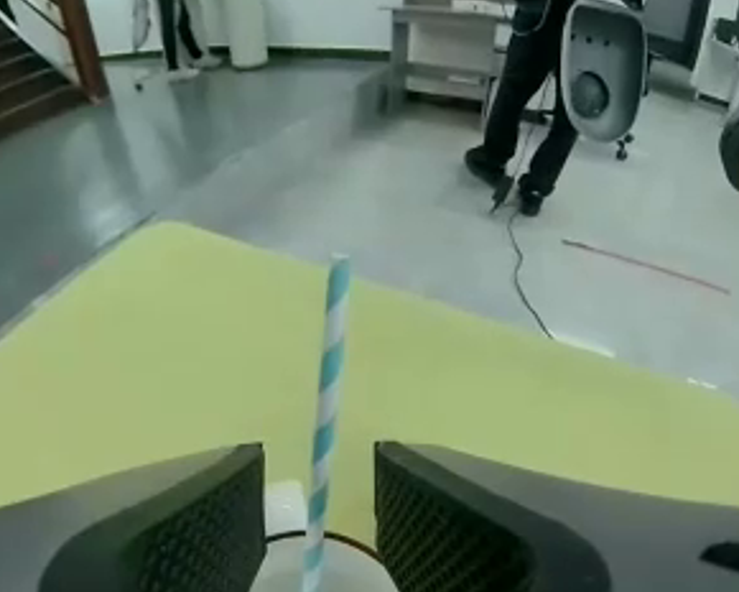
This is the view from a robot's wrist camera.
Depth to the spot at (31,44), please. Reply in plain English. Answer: Roughly 1.93 m.
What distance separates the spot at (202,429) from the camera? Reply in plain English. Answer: Estimated at 0.24 m.
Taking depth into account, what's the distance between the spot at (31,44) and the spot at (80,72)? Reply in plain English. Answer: It's about 0.69 m.
